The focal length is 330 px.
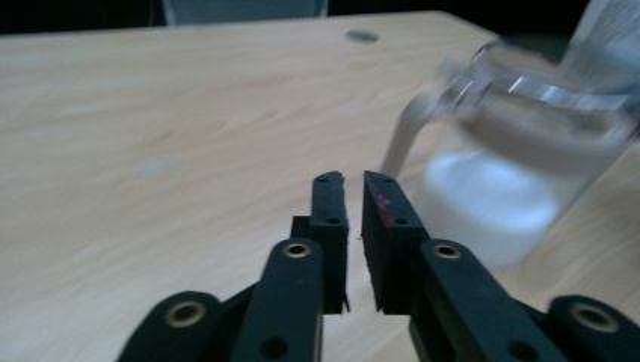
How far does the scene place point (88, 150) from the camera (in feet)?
0.772

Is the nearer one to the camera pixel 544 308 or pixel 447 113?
pixel 447 113

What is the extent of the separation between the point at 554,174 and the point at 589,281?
0.341 feet

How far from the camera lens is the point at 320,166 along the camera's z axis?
25.0cm

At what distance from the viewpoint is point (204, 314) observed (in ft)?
0.183

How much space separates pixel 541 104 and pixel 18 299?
26.0cm

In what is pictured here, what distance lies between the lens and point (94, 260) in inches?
6.81

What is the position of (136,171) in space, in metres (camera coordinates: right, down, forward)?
(-0.127, -0.007, 0.226)

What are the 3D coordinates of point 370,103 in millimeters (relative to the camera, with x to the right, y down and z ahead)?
(51, -79, 333)

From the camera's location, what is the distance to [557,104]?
0.485 feet

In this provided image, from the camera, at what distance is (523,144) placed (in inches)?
5.48

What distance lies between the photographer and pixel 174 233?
0.191m

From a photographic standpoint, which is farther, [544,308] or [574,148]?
[544,308]

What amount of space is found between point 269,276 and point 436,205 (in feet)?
0.495

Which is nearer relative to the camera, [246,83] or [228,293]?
[228,293]

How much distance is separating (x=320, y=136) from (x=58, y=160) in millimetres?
191

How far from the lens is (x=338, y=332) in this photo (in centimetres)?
15.9

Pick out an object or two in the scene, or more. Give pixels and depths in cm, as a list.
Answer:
- jar (512, 174): 15.3 cm
